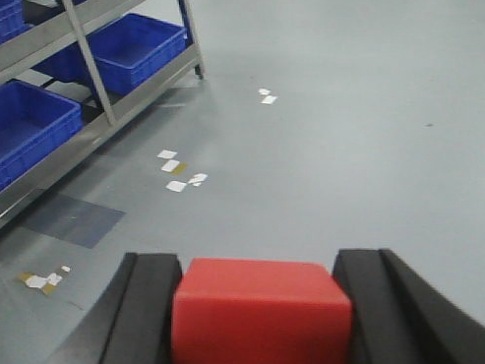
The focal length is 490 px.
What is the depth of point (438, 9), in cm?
266.8
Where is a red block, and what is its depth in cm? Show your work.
Location: (262, 327)
Endpoints: (172, 332), (349, 332)
Apparent size = 349 − 172 = 177 px
Real size ≈ 3.1 cm
Depth = focal length × real size ÷ apparent size = 490 × 3.1 ÷ 177 = 8.6 cm
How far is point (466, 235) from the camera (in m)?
1.399
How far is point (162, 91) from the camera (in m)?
2.118
